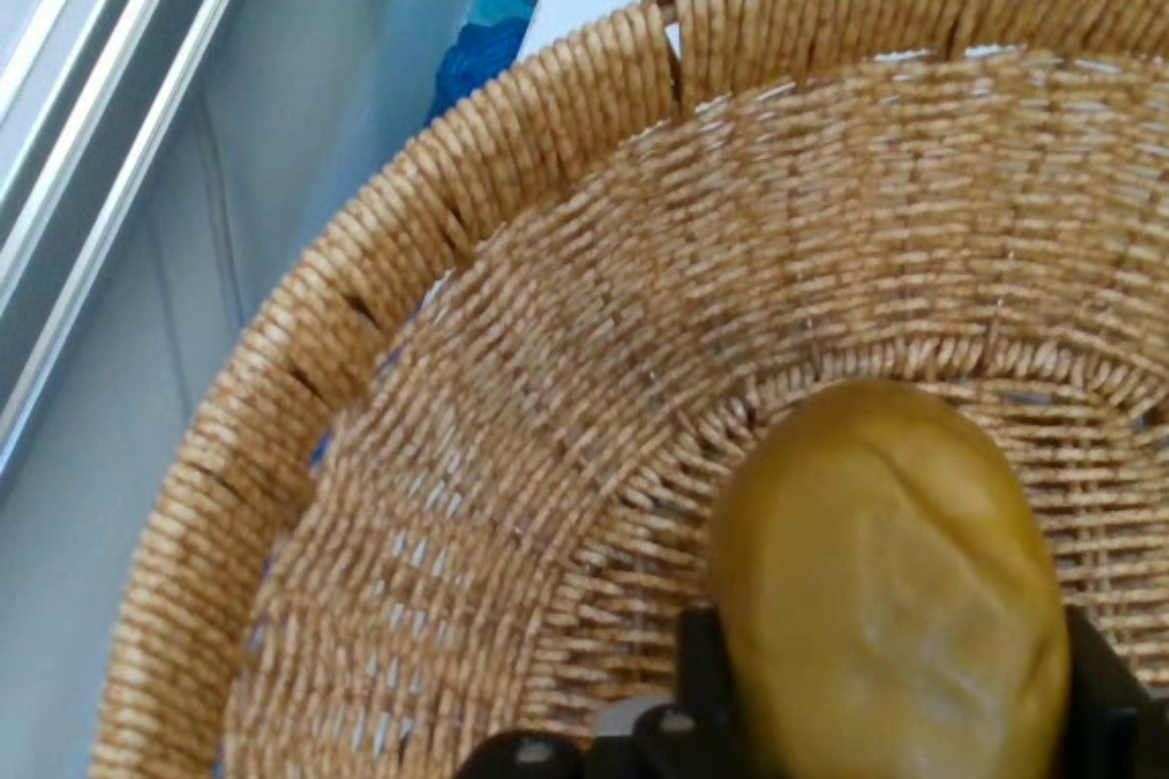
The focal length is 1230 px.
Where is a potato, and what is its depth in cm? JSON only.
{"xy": [887, 590], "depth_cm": 15.9}
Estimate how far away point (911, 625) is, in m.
0.157
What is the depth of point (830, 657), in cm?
15.8
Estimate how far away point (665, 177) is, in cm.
22.3
